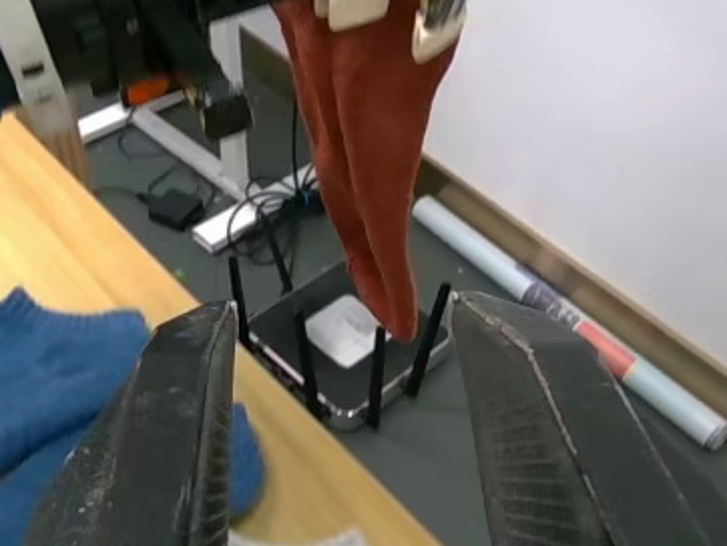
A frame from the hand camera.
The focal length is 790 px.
Q: Looking at this photo, what's the depth of the point at <47, 35>? Tell me briefly.
A: The point at <47, 35> is at a depth of 0.172 meters.
Q: Can you estimate how far the point at <711, 380> is from the point at <205, 207>? Answer in a sentence.
A: The Euclidean distance from the point at <205, 207> to the point at <711, 380> measures 0.843 meters.
Q: Range to the point at <205, 207>? Answer in a sentence.
A: The distance from the camera to the point at <205, 207> is 1.399 meters.
Q: Need depth of the point at <711, 380> from the camera. Answer in a sentence.
A: Measured from the camera, the point at <711, 380> is 1.117 meters away.
Q: Is the point at <523, 432> or is the point at <280, 410> the farther one from the camera? Answer in a sentence.
A: Between the point at <523, 432> and the point at <280, 410>, the one lying at greater depth is the point at <280, 410>.
Q: What distance separates the point at <7, 207> from the camera? Answer in a sentence.
A: The camera is separated from the point at <7, 207> by 0.471 meters.
